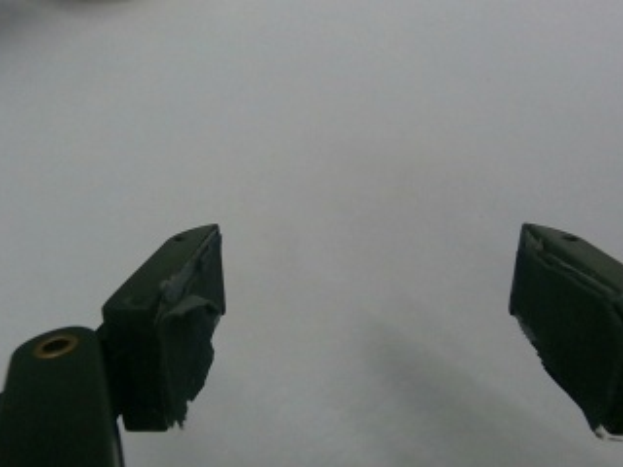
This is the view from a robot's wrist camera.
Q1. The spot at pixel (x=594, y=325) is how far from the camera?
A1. approx. 68 mm

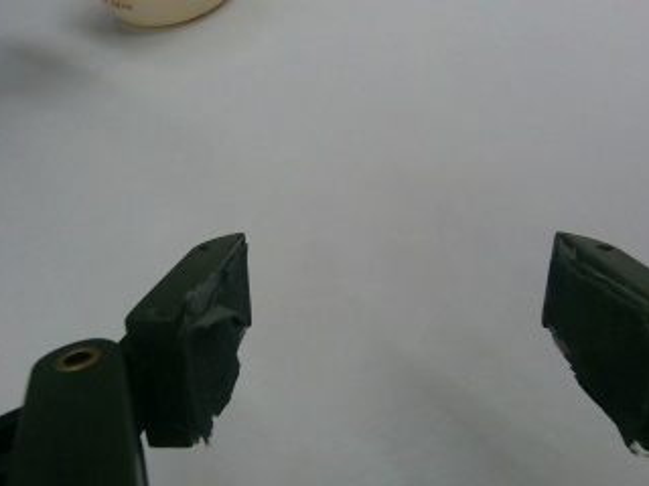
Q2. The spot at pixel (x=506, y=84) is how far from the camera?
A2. approx. 232 mm

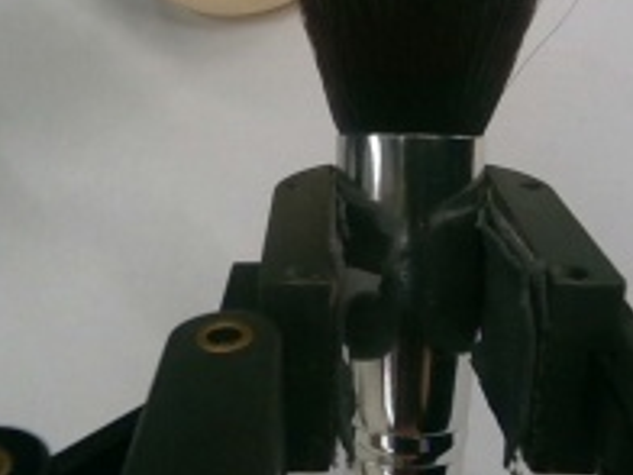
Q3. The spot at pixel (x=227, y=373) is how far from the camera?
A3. approx. 64 mm

